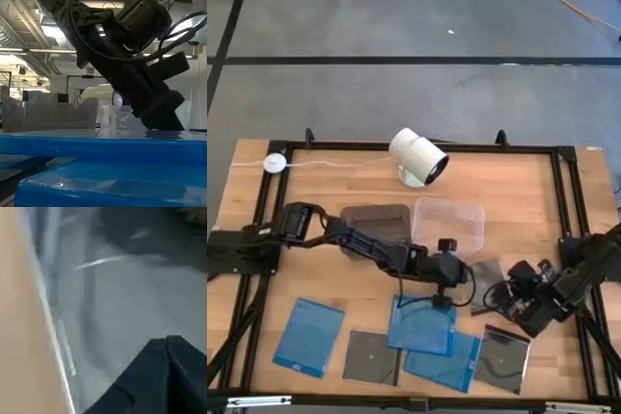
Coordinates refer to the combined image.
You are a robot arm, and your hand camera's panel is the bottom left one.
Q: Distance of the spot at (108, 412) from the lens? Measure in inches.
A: 2.5 inches.
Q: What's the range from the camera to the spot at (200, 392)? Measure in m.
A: I'd estimate 0.072 metres.
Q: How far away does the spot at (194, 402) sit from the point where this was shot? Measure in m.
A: 0.073 metres from the camera.
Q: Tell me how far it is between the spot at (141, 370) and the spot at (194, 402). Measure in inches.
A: Roughly 0.6 inches in a straight line.
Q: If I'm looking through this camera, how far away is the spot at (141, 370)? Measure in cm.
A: 8.2 centimetres or so.
